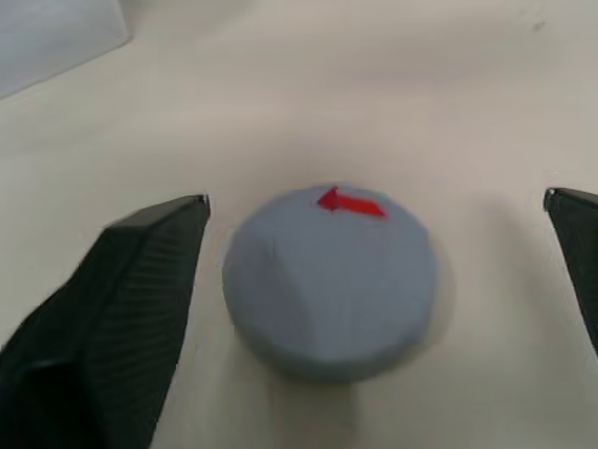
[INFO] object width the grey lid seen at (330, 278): 4.6 cm
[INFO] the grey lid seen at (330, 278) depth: 10.3 cm
